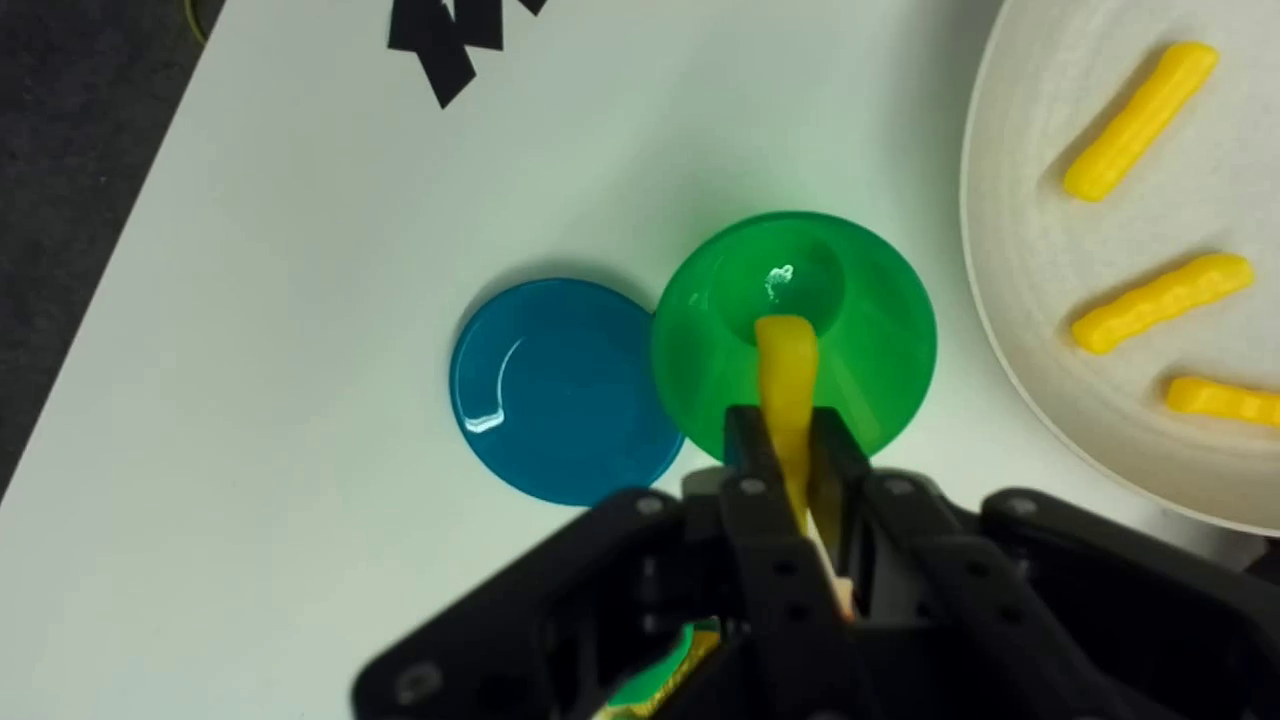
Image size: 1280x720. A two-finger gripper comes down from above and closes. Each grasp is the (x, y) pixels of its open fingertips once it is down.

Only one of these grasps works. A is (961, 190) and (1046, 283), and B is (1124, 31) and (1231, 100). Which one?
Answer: B

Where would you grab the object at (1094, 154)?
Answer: [[1087, 94], [1175, 156]]

